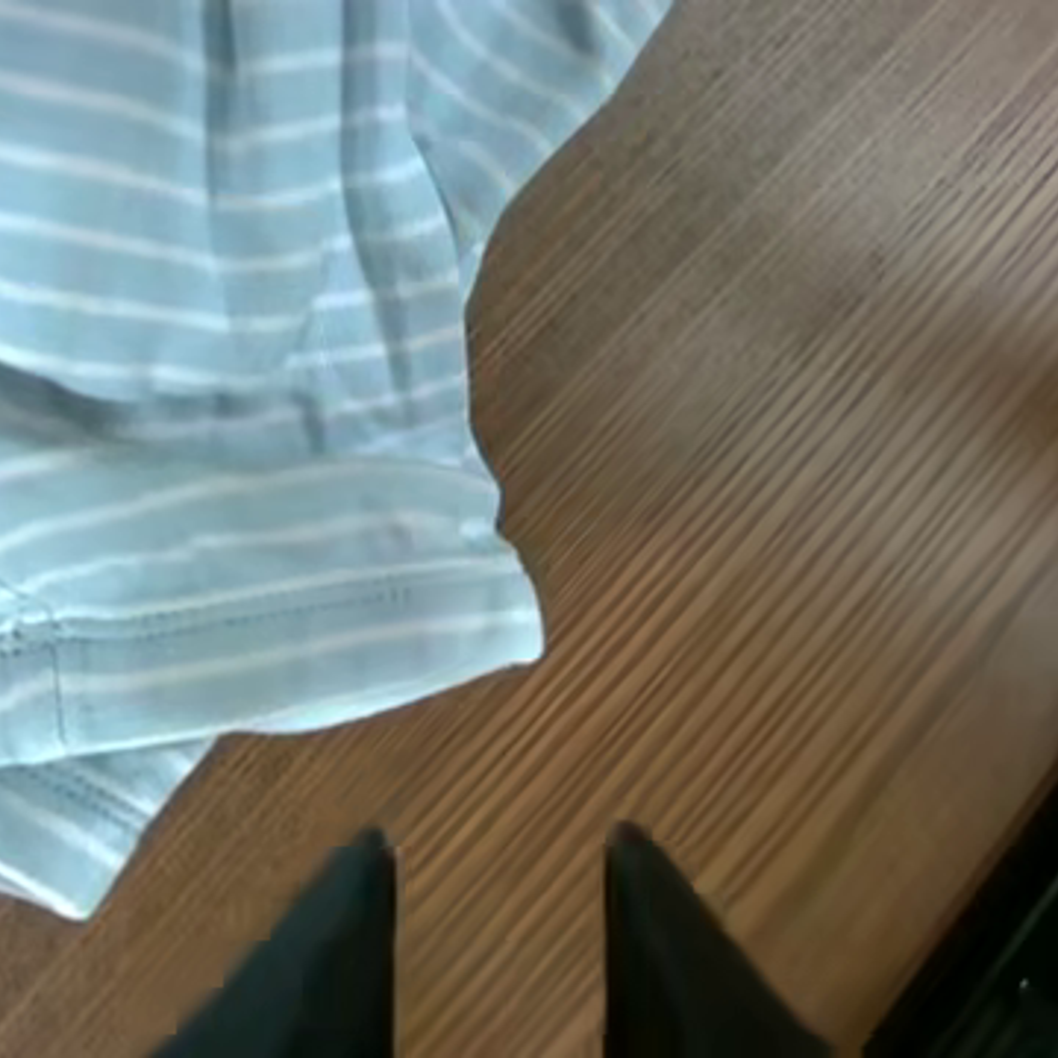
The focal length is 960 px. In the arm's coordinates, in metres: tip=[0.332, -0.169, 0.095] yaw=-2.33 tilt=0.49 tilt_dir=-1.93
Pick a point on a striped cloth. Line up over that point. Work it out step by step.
Striped cloth: at (168, 548)
Where the gripper would land: (307, 626)
Gap right in the picture ≈ -0.021 m
Gap up in the picture ≈ 0.015 m
Picture right, in the arm's axes = (cos(yaw), sin(yaw)) = (cos(-2.33), sin(-2.33)) = (-0.688, -0.725)
Picture up, in the arm's axes = (-sin(yaw), cos(yaw)) = (0.725, -0.688)
Move = gap right · picture right + gap up · picture up = -0.021 · (-0.688, -0.725) + 0.015 · (0.725, -0.688) = (0.025, 0.005) m
Goal = tip + move = (0.332, -0.169) + (0.025, 0.005) = (0.357, -0.164) m
Distance to move = √(0.025² + 0.005²) = 0.025 m
Lined up before the move (within 0.02 m)? 0.025 ≥ 0.02, so no
